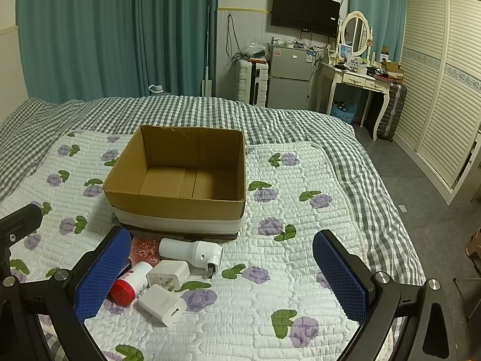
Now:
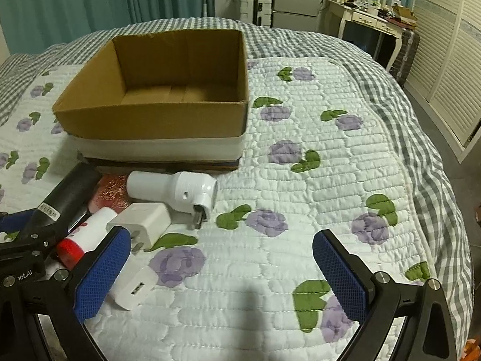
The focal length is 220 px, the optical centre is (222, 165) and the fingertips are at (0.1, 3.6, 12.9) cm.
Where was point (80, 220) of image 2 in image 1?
[125, 268]
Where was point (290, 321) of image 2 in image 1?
[269, 331]
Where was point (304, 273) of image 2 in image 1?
[279, 305]
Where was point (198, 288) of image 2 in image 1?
[213, 312]
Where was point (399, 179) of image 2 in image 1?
[355, 243]
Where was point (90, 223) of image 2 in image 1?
[135, 271]
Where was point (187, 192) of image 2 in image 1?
[203, 254]
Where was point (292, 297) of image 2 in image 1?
[271, 318]
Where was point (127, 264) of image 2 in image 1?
[167, 298]
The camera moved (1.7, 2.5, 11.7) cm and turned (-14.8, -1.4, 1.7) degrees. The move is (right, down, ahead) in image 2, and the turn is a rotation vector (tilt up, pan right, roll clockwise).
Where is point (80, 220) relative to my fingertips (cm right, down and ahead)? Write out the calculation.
Match in image 1: (125, 268)
Lens distortion: too large to triangulate
Depth by eye ≈ 19.0 cm
Right of the camera ≈ -14.9 cm
Down from the camera ≈ 5.7 cm
From the fingertips = (right, down, depth) - fingertips = (-14.9, 5.7, 19.0) - (0.1, 3.6, 12.9) = (-15.0, 2.1, 6.1) cm
Between the fingers? no
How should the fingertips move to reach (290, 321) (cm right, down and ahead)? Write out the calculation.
Match in image 1: (269, 331)
Lens distortion: too large to triangulate
Depth by eye ≈ 11.8 cm
Right of the camera ≈ 4.7 cm
Down from the camera ≈ 10.8 cm
From the fingertips = (right, down, depth) - fingertips = (4.7, 10.8, 11.8) - (0.1, 3.6, 12.9) = (4.6, 7.2, -1.1) cm
Between the fingers? no
